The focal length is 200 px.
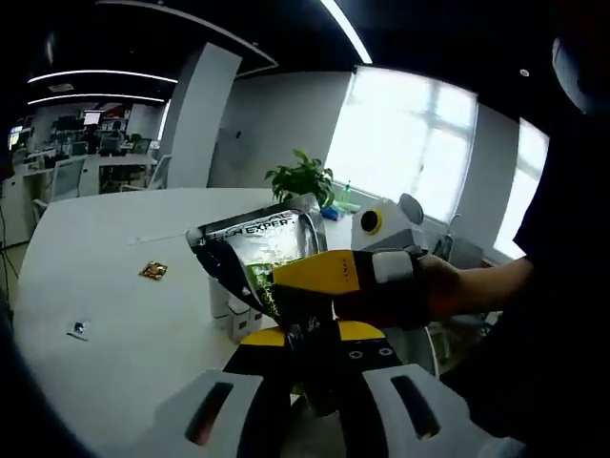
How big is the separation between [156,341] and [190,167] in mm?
3014

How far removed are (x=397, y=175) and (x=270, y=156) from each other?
191.7cm

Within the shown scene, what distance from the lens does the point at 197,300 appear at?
360 millimetres

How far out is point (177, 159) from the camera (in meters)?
2.35

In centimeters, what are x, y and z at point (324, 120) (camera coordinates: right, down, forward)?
(21.9, -151.6, 253.2)

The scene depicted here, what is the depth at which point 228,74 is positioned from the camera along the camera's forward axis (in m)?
2.26

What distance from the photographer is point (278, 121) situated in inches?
112.35

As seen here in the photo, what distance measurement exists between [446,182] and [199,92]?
11.454 feet

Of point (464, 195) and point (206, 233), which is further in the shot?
point (464, 195)

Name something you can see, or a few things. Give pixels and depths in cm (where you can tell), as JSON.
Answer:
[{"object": "small brown packet", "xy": [152, 270], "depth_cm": 37.3}, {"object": "silver pouch", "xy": [253, 250]}, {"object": "white table", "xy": [114, 286]}, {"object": "potted plant", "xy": [305, 176], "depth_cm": 105.3}]

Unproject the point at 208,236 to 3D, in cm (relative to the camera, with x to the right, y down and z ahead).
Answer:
(-5.6, 0.4, 10.3)

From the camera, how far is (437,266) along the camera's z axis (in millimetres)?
177

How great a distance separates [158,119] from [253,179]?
14.240ft

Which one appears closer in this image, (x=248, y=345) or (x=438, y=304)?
(x=248, y=345)

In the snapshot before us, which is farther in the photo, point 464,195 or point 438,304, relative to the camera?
point 464,195

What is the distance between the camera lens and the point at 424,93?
1.81 m

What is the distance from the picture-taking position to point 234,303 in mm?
268

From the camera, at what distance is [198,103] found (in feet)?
7.14
